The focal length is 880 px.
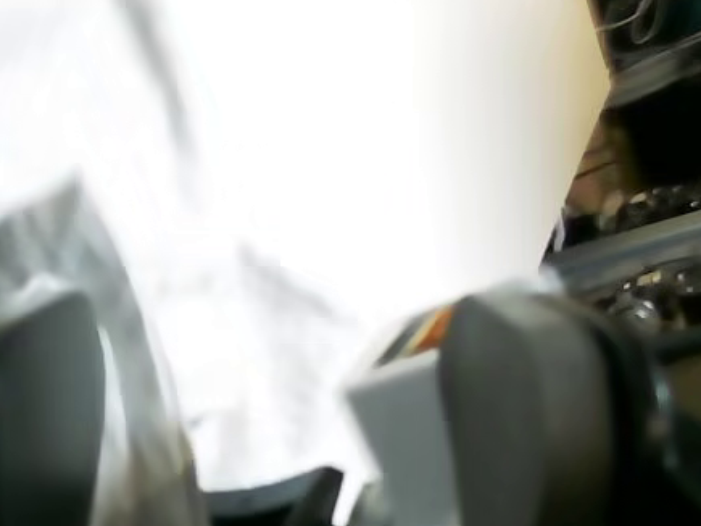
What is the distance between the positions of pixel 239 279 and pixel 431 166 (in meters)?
0.218

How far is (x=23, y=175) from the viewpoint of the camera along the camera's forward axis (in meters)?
0.237

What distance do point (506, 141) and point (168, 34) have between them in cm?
36.7

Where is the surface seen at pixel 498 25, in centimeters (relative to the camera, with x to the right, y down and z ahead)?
(10.9, -17.3, 69.4)

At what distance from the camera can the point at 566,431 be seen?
3.20 inches

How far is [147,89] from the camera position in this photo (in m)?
0.296

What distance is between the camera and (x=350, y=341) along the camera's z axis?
347 mm

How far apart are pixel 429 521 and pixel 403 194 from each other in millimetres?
333

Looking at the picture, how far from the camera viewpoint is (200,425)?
0.875ft

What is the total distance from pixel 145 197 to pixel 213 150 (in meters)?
0.047

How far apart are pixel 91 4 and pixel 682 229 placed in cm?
75.0

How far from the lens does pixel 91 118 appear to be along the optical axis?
26.7 centimetres

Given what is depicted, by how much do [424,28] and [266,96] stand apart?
21.2 cm

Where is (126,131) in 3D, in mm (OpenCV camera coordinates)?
(-71, -40, 281)

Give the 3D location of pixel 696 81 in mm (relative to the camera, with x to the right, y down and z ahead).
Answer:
(476, -244, 1291)

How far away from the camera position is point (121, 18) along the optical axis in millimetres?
294

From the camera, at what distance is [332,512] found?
184 millimetres

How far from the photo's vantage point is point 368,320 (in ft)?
1.248
